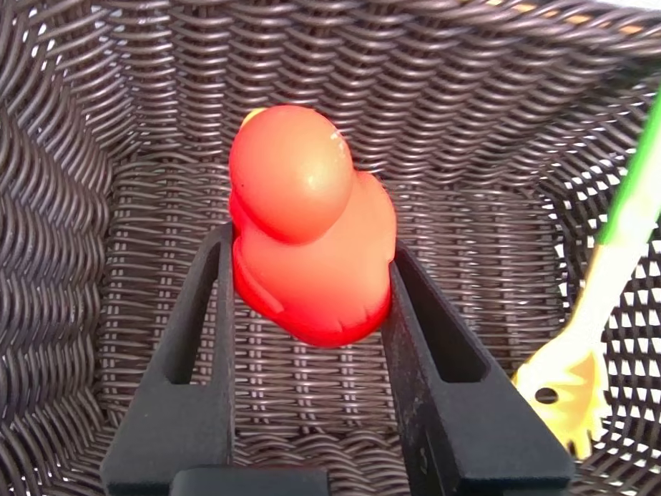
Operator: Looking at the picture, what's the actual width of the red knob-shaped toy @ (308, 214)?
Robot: 3.7 cm
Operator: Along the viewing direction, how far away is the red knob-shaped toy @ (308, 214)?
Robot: 9.3 cm
